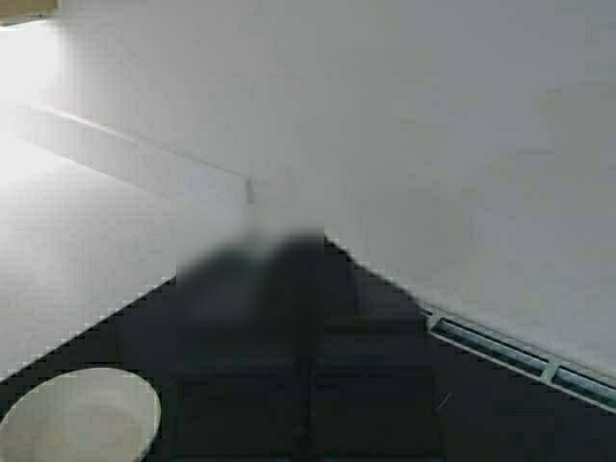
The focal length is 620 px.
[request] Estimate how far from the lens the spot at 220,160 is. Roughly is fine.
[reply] 112 cm
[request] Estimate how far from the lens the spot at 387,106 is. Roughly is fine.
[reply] 85 cm
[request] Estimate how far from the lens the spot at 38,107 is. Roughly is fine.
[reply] 143 cm
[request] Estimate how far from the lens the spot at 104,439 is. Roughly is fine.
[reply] 72 cm
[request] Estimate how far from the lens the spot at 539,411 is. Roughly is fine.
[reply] 74 cm
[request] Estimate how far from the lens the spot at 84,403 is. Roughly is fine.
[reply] 78 cm
